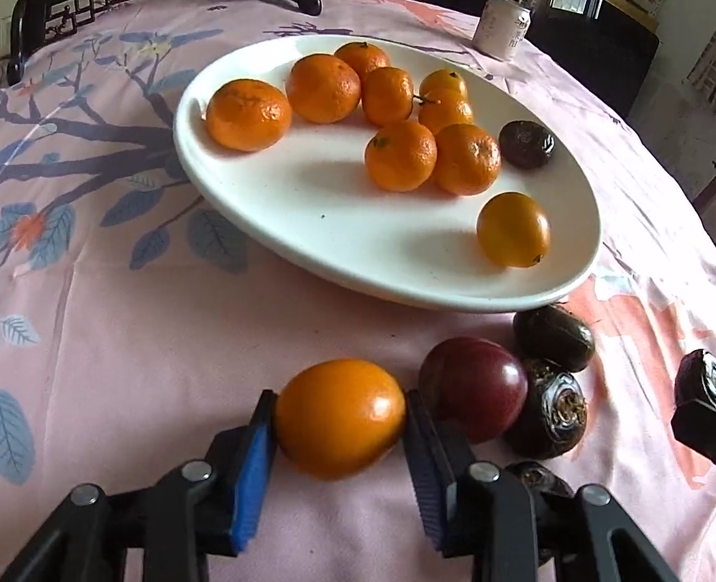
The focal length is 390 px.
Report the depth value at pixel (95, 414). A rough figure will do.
0.11m.
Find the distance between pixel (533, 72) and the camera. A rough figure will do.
0.44m.
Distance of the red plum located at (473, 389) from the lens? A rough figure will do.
0.12m.
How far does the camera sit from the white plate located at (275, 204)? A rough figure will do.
0.18m.
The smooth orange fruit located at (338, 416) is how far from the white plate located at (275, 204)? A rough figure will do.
0.11m.
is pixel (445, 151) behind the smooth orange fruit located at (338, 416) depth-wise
Yes.
